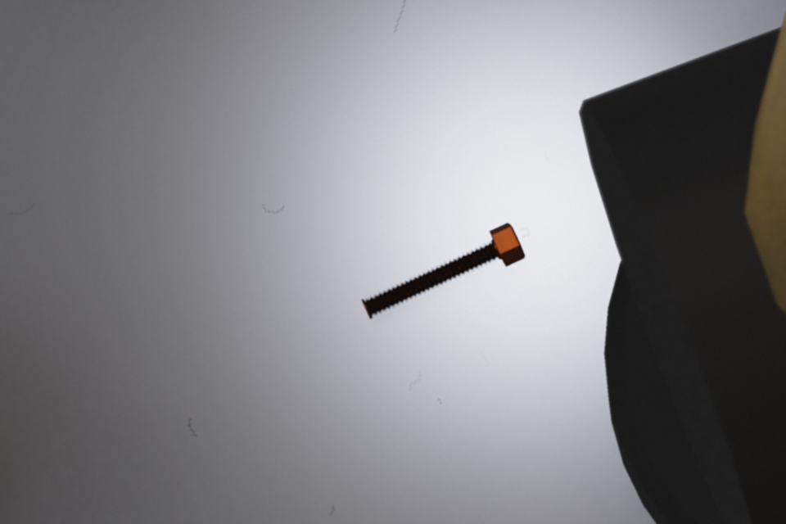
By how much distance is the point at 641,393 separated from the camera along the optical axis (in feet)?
1.432

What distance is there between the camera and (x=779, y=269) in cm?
30.0

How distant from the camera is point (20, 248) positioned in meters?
0.496

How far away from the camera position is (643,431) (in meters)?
0.435

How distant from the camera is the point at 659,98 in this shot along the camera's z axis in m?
0.338

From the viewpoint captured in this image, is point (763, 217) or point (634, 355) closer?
point (763, 217)

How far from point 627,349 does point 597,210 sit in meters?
0.052

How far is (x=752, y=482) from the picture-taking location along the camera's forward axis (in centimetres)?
32.1

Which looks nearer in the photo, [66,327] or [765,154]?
[765,154]

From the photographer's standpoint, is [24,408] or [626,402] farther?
[24,408]

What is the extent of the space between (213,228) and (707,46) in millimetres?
116

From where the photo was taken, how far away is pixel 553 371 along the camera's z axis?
475 millimetres

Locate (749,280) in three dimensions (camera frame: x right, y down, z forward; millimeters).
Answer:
(51, 3, 315)

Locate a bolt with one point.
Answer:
[498, 247]

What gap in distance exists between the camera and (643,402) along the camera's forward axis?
0.436 meters

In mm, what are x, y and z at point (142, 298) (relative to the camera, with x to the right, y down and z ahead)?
(-56, 8, 490)

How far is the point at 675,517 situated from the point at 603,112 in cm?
11.9

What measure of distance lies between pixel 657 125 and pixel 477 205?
0.157 metres
